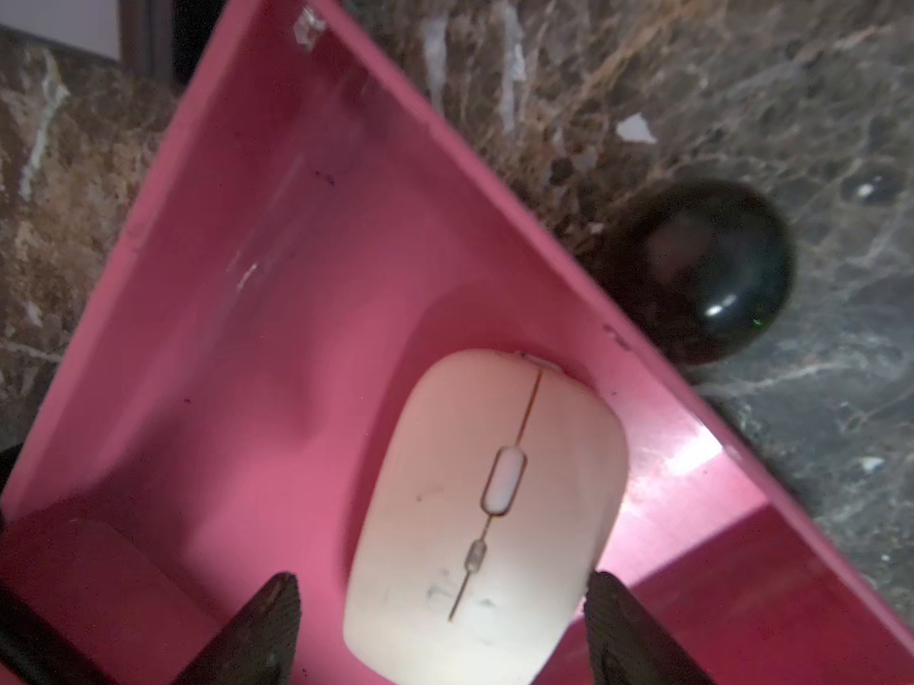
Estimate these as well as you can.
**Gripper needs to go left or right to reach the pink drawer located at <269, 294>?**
Left

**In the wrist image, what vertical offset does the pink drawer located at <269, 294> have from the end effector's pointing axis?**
Up by 2.1 inches

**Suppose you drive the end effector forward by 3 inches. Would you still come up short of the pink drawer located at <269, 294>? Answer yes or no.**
No

